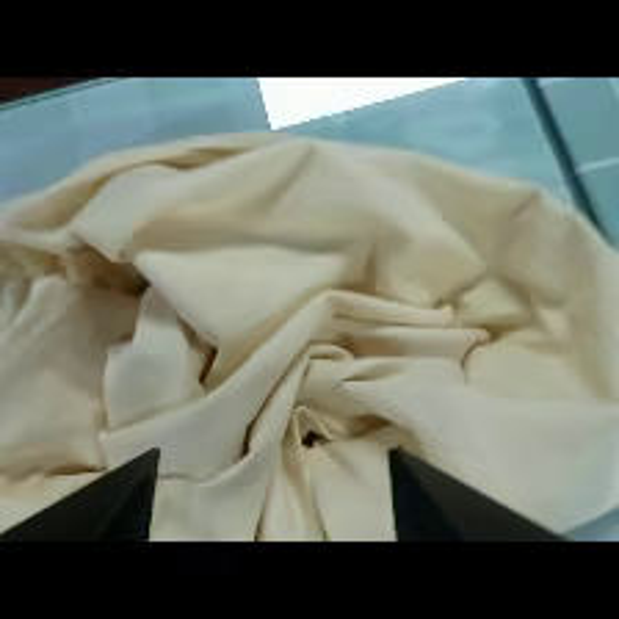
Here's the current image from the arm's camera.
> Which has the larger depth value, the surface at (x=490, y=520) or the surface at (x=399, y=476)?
That's the surface at (x=399, y=476).
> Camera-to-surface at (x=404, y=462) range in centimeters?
About 18.1cm from the camera.
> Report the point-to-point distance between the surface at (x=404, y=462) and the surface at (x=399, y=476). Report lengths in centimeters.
About 0.6cm apart.
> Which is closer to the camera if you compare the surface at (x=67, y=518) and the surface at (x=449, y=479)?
The surface at (x=67, y=518) is nearer the lens.
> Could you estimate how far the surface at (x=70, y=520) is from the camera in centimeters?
Estimated at 13.9cm.
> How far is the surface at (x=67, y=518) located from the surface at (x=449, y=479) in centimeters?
approx 9.7cm
